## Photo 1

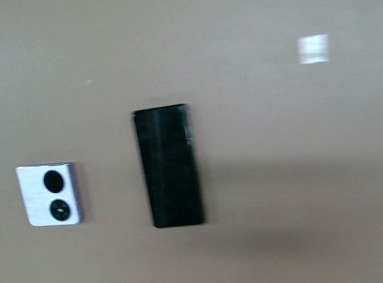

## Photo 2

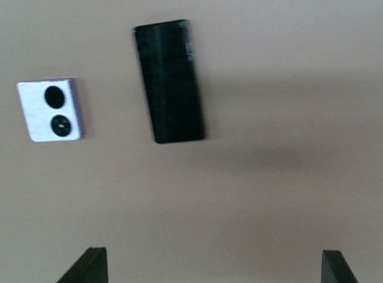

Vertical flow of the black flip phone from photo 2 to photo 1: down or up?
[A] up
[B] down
[B]
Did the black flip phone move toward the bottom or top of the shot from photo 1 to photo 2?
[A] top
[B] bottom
[A]
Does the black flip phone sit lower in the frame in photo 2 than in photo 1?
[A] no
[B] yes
[A]
